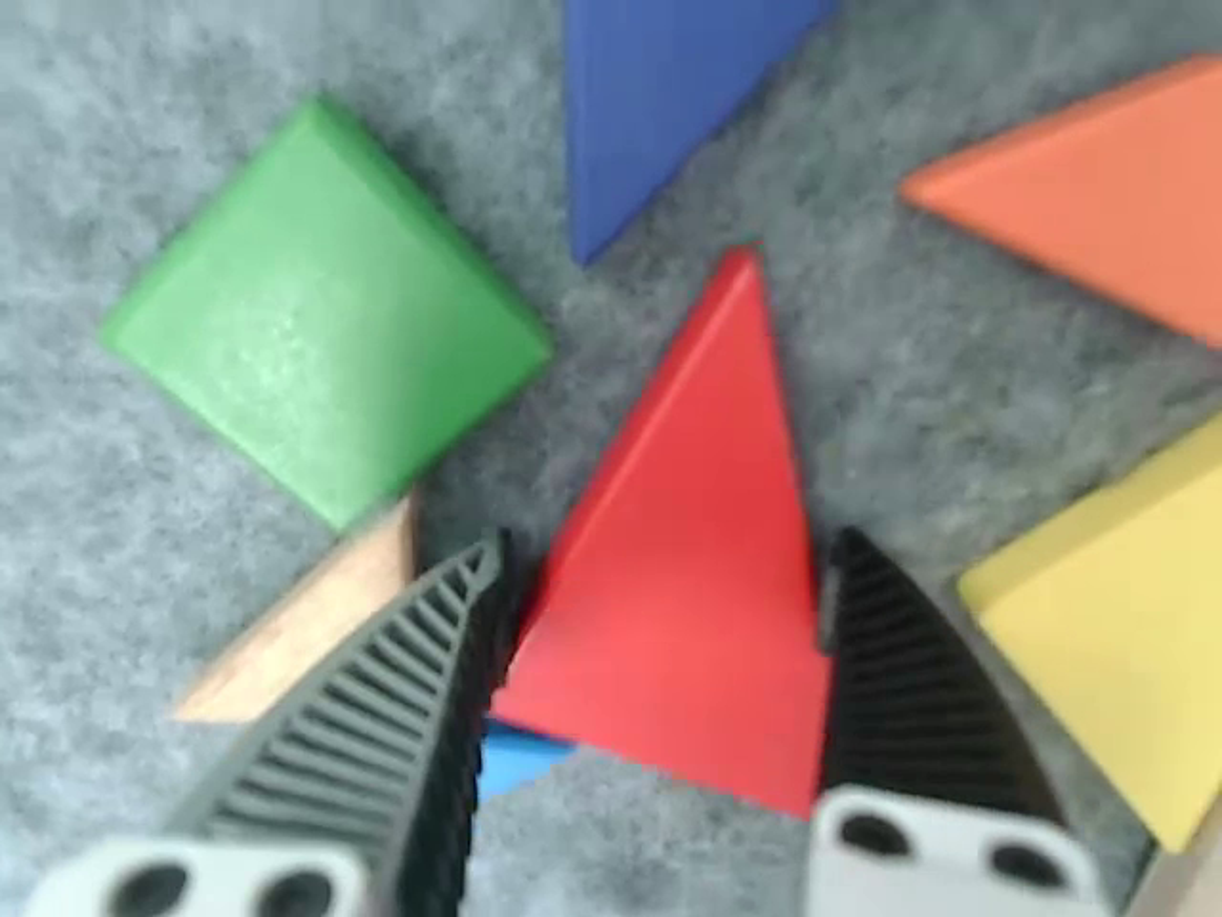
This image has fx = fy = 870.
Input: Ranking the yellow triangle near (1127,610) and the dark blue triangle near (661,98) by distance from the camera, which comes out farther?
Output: The yellow triangle is further.
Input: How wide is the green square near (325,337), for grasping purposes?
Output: roughly 1.4 inches
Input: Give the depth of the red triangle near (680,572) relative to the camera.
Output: I'd say 4.3 inches.
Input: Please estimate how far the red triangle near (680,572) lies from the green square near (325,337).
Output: Around 2.0 inches.
